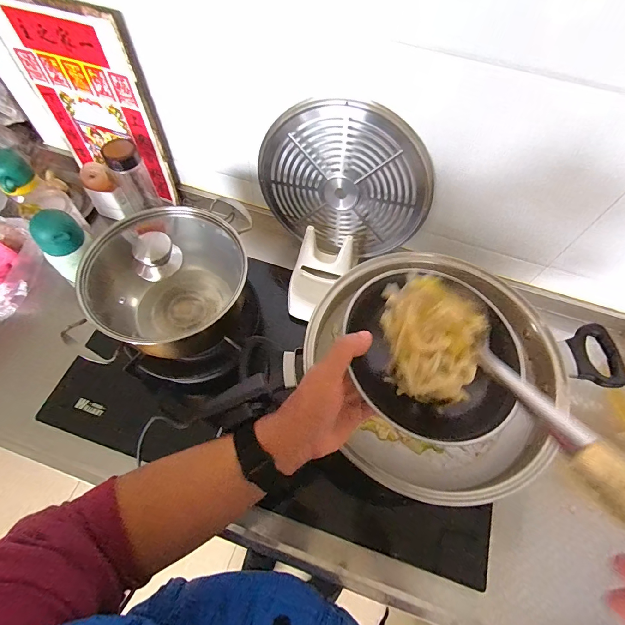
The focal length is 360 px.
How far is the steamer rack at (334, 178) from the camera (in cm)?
64.2
